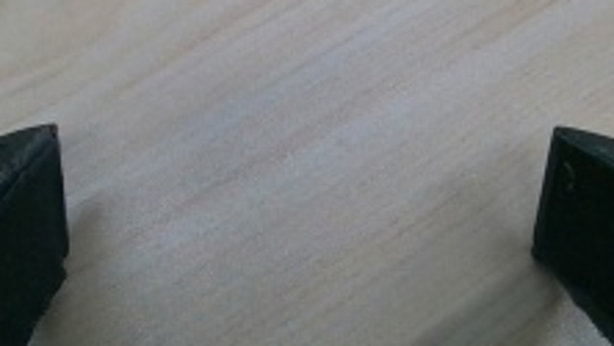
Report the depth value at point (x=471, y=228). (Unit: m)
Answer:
0.112 meters
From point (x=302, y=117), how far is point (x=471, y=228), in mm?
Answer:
37 millimeters
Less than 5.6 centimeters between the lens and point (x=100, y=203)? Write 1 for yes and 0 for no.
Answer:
0
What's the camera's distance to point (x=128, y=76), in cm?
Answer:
11.8 centimeters
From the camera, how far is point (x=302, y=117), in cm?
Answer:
11.7 centimeters
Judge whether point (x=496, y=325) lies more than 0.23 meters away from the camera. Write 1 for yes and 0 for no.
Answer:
0
